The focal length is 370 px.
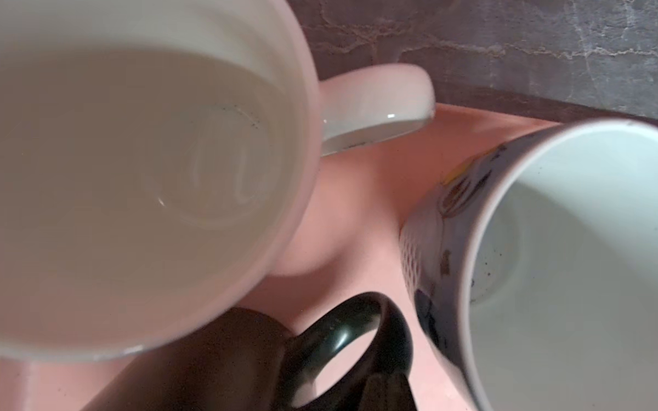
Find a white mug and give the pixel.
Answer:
(63, 114)

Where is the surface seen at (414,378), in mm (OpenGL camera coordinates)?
(43, -80, -184)

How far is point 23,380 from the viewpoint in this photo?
0.571ft

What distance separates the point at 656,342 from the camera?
3.86 inches

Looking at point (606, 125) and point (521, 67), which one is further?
point (521, 67)

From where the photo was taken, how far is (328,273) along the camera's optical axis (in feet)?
0.60

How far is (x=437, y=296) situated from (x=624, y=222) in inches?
2.81

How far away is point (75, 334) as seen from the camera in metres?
0.08

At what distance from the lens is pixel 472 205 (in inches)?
3.17

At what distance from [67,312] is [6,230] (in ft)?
0.08

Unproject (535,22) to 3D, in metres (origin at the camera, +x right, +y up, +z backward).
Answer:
(0.114, 0.095, -0.185)

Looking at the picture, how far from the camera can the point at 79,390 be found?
0.580 ft

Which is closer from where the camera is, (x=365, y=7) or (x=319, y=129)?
(x=319, y=129)

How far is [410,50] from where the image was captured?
0.598 feet

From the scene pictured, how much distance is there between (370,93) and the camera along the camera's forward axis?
89 mm

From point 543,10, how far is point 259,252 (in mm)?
203

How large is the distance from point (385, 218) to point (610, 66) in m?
0.16
